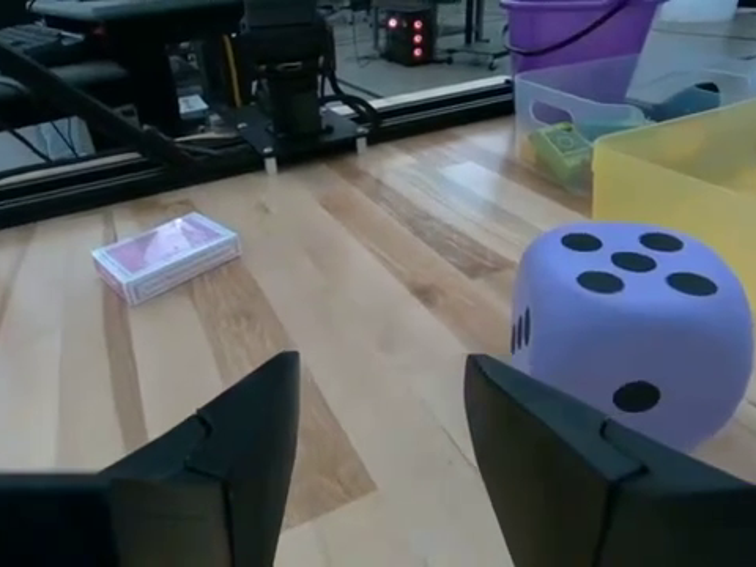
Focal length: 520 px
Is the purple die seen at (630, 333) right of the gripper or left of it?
right
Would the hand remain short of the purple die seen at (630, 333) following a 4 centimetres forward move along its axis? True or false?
true
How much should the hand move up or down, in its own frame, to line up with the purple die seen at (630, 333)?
2.7 centimetres down
